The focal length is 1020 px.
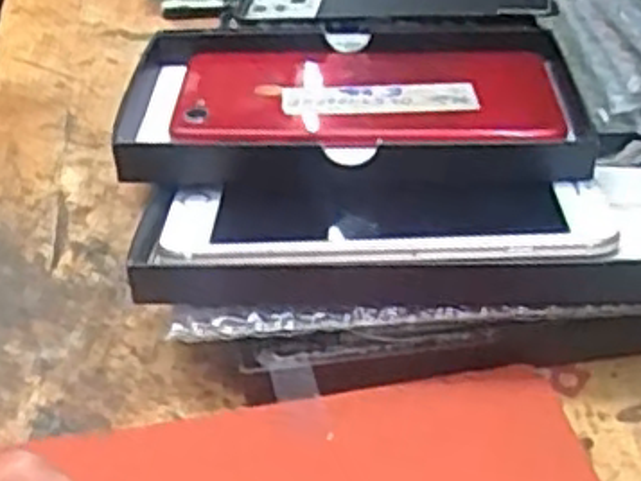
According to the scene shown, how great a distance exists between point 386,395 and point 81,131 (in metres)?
0.230

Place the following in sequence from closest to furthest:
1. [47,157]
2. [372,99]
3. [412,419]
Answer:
[412,419]
[372,99]
[47,157]

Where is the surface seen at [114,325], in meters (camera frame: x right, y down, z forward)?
(-0.075, 0.031, 0.371)

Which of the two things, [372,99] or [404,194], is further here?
[372,99]

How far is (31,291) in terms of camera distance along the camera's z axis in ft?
1.270

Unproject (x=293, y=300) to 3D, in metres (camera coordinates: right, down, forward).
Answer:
(-0.009, 0.019, 0.325)

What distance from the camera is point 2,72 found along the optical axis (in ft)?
1.751

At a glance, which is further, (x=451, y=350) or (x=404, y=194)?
(x=404, y=194)

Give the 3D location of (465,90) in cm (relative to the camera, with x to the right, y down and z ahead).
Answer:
(5.8, -6.0, 40.8)

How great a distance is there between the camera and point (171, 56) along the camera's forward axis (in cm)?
44.8

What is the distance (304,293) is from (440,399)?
0.182 feet

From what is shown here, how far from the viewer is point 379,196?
1.216 ft

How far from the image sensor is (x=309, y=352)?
0.336m

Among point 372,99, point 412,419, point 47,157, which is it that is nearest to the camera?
point 412,419

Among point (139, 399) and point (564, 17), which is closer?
point (139, 399)

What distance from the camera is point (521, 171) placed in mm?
364

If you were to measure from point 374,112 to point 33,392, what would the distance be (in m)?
0.168

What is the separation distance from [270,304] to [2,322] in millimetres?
110

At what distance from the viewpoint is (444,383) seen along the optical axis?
1.089 feet

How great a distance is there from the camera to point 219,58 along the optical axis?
436 mm

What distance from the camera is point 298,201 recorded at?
0.376 meters

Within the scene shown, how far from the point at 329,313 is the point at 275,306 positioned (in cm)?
1.7

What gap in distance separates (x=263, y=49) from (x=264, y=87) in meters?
0.032
